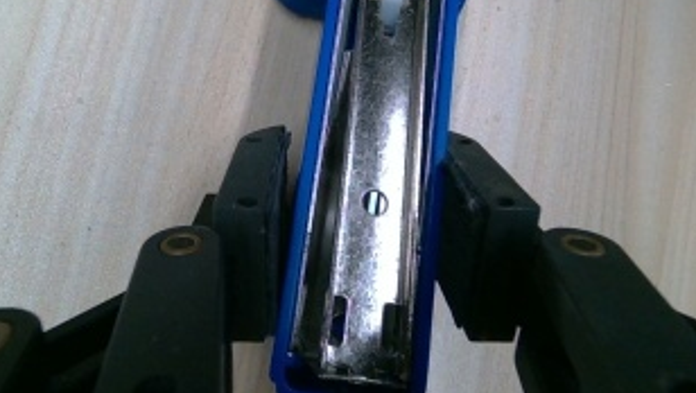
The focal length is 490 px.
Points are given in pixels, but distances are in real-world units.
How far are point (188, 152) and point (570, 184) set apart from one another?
0.319 ft

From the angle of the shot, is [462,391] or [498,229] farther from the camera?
[462,391]

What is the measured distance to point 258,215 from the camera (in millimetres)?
73

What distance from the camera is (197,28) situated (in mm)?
116

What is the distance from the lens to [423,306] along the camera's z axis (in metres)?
0.08

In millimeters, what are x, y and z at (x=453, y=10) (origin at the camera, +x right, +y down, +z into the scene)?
(19, -33, 87)

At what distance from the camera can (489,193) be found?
0.251 ft

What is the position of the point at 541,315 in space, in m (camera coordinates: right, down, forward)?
(0.027, 0.017, 0.072)

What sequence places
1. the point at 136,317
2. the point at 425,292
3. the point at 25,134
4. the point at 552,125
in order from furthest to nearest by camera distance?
1. the point at 552,125
2. the point at 25,134
3. the point at 425,292
4. the point at 136,317

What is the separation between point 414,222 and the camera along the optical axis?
8.4 cm

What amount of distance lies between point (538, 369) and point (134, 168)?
0.09m

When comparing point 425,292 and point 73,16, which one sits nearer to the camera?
point 425,292

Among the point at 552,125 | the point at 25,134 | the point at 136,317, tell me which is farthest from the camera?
the point at 552,125

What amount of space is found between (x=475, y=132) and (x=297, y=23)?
5.3cm

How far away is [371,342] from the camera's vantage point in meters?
0.08

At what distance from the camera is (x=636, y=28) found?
14.2 centimetres

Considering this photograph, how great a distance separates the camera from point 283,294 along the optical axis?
0.264 feet

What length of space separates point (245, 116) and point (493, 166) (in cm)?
6.0

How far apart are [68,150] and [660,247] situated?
0.491 feet

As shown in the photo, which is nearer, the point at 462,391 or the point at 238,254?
the point at 238,254

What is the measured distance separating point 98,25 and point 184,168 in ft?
0.13

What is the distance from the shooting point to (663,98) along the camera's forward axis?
0.463ft

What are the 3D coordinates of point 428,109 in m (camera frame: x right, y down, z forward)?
(0.014, -0.015, 0.086)
